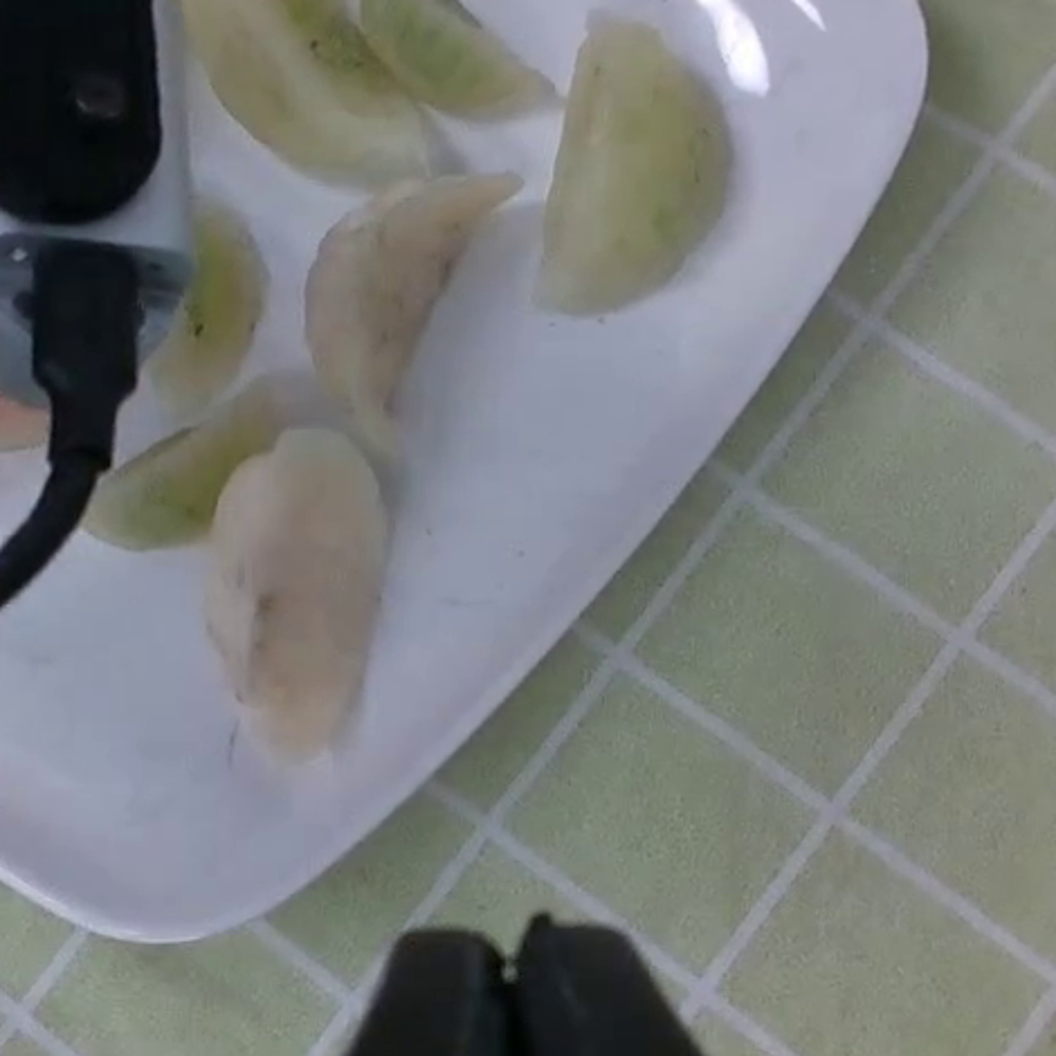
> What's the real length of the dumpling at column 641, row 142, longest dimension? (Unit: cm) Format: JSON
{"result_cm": 5.0}
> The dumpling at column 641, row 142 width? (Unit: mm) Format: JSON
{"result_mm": 32}
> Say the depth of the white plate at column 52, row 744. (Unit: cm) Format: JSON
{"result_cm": 37.6}
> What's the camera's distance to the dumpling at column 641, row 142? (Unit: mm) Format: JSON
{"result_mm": 375}
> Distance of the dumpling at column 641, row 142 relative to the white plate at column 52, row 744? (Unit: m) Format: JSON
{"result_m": 0.155}
